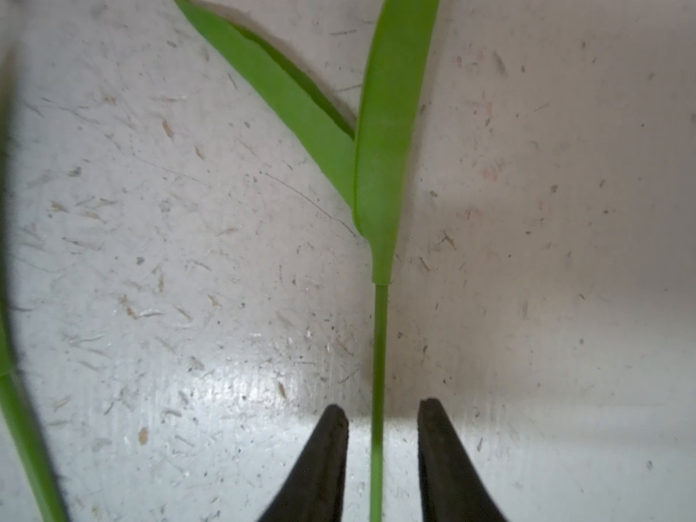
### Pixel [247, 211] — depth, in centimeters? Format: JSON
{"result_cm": 11.6}

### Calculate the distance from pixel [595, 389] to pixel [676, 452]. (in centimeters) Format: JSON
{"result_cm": 5.0}

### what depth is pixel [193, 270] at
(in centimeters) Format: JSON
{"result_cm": 11.8}

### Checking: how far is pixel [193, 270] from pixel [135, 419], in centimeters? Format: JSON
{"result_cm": 5.9}

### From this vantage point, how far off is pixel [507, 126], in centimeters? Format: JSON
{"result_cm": 11.1}

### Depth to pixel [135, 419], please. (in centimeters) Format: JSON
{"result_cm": 12.3}

